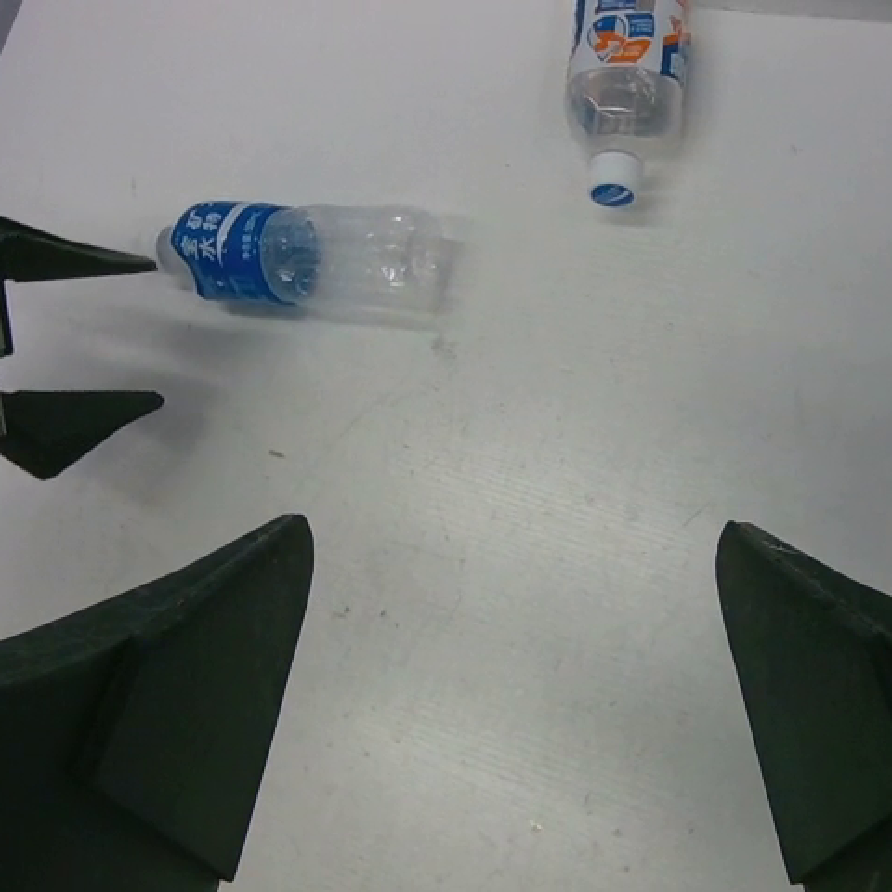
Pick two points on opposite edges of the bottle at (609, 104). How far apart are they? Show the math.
Real span ≈ 6.4 cm
Endpoints: (567, 104), (681, 104)
Span in pixels = 681 - 567 = 114 px
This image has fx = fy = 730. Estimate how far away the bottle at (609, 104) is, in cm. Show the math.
Depth = focal length × real span / span in pixels = 730 × 6.4 / 114 = 41.0 cm
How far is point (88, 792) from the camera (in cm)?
7.4
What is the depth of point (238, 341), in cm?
50.1
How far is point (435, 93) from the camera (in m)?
0.504
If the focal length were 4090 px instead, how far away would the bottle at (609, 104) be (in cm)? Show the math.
Depth = focal length × real span / span in pixels = 4090 × 6.4 / 114 = 229.6 cm
